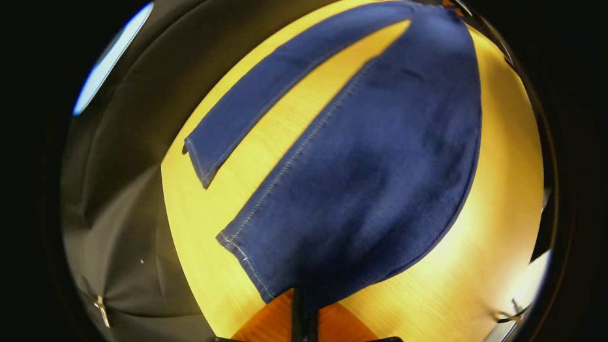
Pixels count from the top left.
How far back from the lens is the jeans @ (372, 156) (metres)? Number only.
0.157
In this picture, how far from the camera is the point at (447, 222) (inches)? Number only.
4.2
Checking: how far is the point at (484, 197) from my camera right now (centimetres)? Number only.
10.3
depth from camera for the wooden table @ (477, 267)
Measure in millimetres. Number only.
86
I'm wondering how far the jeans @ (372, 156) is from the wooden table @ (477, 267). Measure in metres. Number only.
0.122
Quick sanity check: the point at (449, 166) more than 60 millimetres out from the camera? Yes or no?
Yes
